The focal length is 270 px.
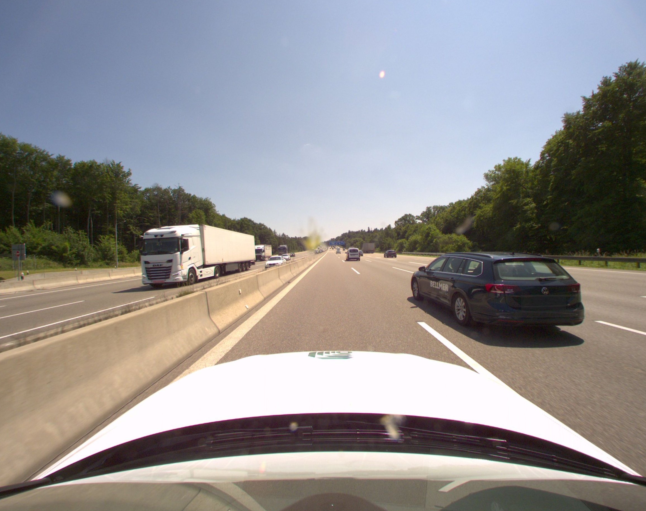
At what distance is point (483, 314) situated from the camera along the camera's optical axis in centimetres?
453

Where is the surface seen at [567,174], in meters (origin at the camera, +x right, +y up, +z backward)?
(32.05, 10.46, -34.64)

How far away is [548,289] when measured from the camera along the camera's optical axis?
337 cm

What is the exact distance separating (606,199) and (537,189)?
14564 mm

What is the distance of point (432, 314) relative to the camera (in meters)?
6.27

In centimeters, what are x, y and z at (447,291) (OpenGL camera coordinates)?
(276, -77, -597)

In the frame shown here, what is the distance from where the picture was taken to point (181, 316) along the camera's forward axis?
13.9ft

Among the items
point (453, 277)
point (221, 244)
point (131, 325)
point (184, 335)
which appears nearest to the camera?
point (131, 325)

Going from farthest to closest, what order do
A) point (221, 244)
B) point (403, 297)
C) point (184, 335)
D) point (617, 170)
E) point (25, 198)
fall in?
1. point (25, 198)
2. point (617, 170)
3. point (221, 244)
4. point (403, 297)
5. point (184, 335)

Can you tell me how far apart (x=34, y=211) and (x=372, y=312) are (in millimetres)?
100947

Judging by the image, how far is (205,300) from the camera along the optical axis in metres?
5.09

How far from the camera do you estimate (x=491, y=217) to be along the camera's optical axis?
48241 millimetres

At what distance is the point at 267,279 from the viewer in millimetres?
9918

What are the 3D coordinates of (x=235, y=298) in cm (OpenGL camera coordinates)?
(-211, -100, -655)

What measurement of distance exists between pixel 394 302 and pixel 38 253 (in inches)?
2751

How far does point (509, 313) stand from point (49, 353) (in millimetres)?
5188

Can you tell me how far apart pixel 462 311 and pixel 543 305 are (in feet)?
6.00

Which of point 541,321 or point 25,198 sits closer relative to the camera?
point 541,321

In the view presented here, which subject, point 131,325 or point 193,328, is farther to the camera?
point 193,328

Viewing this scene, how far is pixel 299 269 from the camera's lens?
63.2ft

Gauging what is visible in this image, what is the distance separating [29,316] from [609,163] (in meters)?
43.8

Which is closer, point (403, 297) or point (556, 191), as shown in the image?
point (403, 297)

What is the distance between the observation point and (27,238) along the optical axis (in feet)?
157
